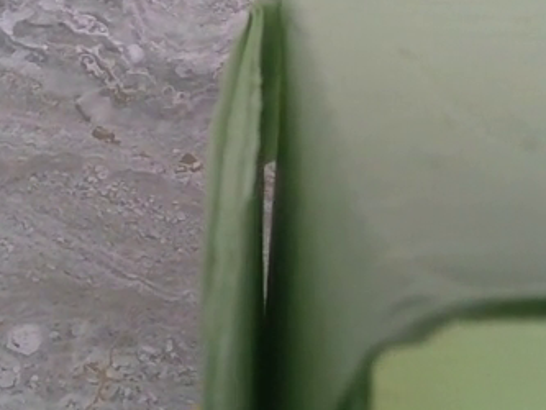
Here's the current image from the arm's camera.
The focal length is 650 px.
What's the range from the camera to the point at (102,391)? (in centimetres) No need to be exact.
19 centimetres
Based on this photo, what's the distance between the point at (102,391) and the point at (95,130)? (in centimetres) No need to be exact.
10 centimetres
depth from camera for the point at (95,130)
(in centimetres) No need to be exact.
24 centimetres
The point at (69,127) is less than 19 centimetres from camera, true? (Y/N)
N
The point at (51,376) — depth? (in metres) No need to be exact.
0.19 metres
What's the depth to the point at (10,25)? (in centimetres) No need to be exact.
27 centimetres
